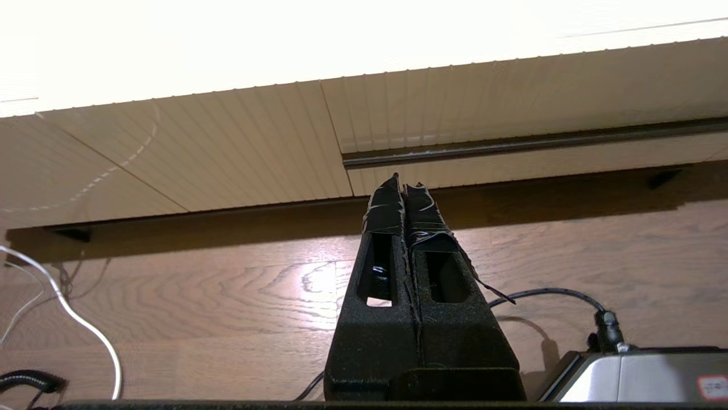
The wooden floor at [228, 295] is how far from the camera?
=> 29 in
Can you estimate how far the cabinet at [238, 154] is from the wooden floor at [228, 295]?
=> 14 in
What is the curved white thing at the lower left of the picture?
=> A white cable
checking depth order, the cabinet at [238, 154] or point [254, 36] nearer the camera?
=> Point [254, 36]
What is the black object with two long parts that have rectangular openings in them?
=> It is the robot's gripper, with its two fingers held close together.
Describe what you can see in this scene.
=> A black two-fingered gripper points toward a low piece of furniture with a bright white top and a cream-coloured front, standing on a wooden floor. Cables lie on the floor to the left and right, and a silver and black device sits at the lower right.
